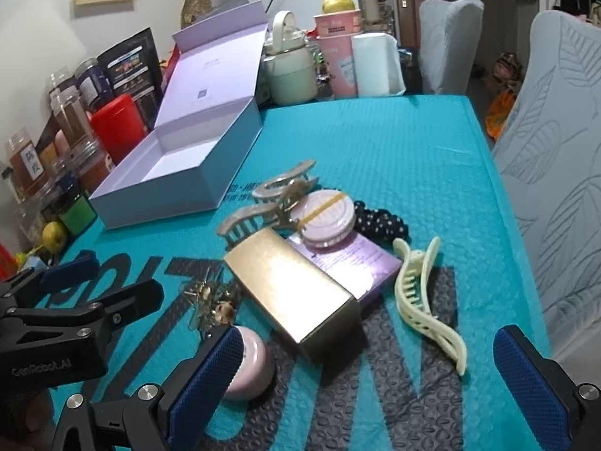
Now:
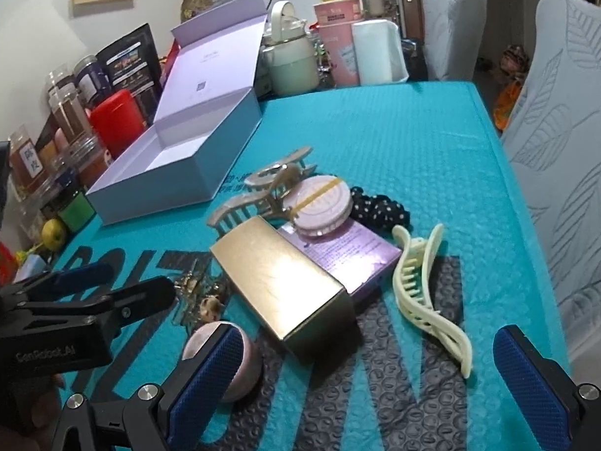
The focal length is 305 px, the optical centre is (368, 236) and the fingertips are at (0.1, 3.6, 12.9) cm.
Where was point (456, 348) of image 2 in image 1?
[452, 349]
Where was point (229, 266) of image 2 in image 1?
[243, 274]
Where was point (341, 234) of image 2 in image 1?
[346, 245]
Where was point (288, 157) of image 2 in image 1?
[292, 170]
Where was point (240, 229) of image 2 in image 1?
[252, 240]
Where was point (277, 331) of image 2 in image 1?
[293, 335]
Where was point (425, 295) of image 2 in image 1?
[424, 302]
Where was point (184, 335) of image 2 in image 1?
[198, 339]
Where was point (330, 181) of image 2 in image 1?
[335, 195]
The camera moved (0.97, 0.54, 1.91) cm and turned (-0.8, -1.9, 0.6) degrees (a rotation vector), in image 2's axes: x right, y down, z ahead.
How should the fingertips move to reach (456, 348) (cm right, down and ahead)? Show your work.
In image 1: (452, 349)
Lens distortion: small
With the camera's turn undone = (452, 349) rotated by (0.8, 1.9, -0.6) degrees = (464, 344)
Disparity in x = 464 - 456 = 8 px, too small to triangulate
Depth by eye ~ 14.1 cm
Right of the camera ~ 4.4 cm
Down from the camera ~ 5.6 cm
From the fingertips = (right, down, depth) - fingertips = (4.4, 5.6, 14.1) - (0.1, 3.6, 12.9) = (4.3, 2.0, 1.2) cm
Would the fingertips close on that exact spot? no
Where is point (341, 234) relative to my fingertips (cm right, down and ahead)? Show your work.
In image 1: (346, 245)
Lens distortion: small
With the camera's turn undone = (346, 245) rotated by (0.8, 1.9, -0.6) degrees = (356, 241)
Disparity in x = 356 - 341 = 15 px
Pixels from centre = 356 - 368 = -12 px
Depth = (focal length * move right - pixels from centre * move ahead) / disparity = (305 * 0.97 - (-12) * 1.91) / 15 = (295.85 - (-22.92)) / 15 = 318.77 / 15 = 21.3 cm
Right of the camera = (x - centre x) * depth / focal length = (341 - 368) * 21.3 / 305 = -1.9 cm
Down from the camera = (y - centre y) * depth / focal length = (234 - 236) * 21.3 / 305 = -0.1 cm
From the fingertips = (right, down, depth) - fingertips = (-1.9, -0.1, 21.3) - (0.1, 3.6, 12.9) = (-2.0, -3.7, 8.4) cm
Would the fingertips close on that exact spot? no
